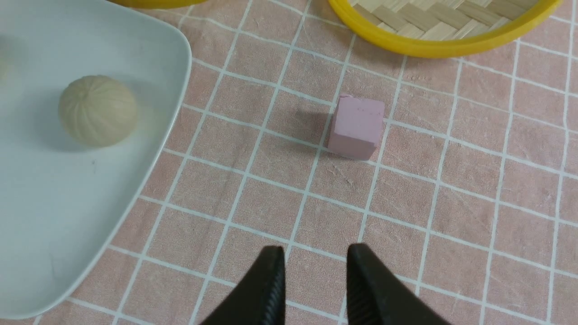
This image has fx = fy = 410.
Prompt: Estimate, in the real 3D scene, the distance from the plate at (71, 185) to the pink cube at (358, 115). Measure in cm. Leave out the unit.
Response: 21.3

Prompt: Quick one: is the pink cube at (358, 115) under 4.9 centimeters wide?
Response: Yep.

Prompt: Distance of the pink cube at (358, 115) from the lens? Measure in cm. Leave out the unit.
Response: 29.8

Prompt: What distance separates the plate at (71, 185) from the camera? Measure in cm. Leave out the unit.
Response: 29.5

